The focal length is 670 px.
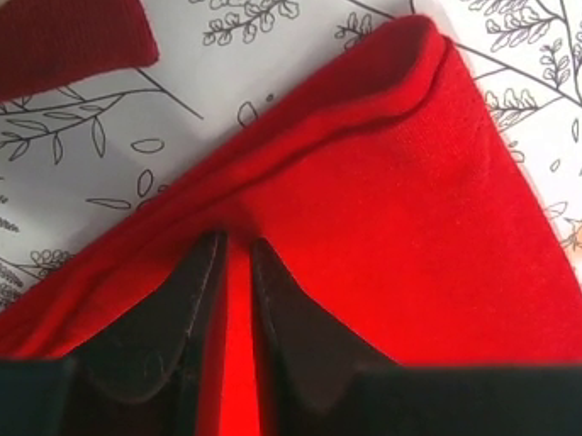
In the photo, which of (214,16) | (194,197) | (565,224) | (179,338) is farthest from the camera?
(565,224)

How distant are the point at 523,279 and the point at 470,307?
0.054ft

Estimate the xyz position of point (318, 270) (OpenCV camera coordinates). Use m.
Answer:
(0.006, 0.013, 0.167)

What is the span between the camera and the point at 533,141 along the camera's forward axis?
16.4 centimetres

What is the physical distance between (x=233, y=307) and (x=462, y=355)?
0.08 metres

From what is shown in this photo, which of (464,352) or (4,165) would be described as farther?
(464,352)

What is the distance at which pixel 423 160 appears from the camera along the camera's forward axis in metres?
0.15

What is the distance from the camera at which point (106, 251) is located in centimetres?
14.1

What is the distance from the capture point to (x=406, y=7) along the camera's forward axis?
12.7 centimetres

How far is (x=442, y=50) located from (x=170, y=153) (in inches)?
2.27

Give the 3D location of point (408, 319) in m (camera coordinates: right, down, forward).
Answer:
(0.033, 0.028, 0.193)

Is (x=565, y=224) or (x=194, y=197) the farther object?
(x=565, y=224)

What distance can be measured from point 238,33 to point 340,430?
0.293 feet

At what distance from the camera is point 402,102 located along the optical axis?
0.440 ft

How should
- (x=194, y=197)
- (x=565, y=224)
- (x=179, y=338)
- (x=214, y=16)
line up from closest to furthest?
(x=179, y=338) < (x=214, y=16) < (x=194, y=197) < (x=565, y=224)

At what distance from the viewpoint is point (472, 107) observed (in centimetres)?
14.4

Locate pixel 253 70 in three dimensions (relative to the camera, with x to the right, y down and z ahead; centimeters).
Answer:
(-0.7, -2.8, 12.5)

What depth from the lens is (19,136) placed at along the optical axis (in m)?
0.12

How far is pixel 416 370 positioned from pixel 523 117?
0.14m

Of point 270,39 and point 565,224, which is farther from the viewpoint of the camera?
point 565,224

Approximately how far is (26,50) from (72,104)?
3.6 cm

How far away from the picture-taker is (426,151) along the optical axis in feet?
0.48

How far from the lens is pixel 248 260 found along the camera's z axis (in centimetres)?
15.6
